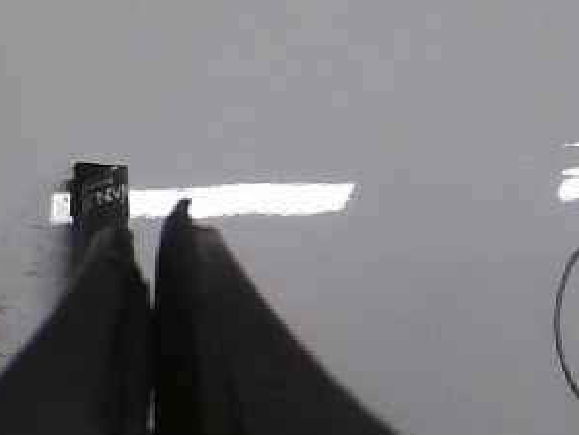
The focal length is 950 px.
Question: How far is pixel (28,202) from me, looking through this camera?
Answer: Roughly 385mm

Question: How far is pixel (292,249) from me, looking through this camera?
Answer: Roughly 421mm

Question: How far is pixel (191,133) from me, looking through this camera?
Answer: Roughly 408mm

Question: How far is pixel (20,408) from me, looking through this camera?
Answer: Roughly 75mm

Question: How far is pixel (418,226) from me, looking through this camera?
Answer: Roughly 438mm

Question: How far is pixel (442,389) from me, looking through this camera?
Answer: Roughly 439mm

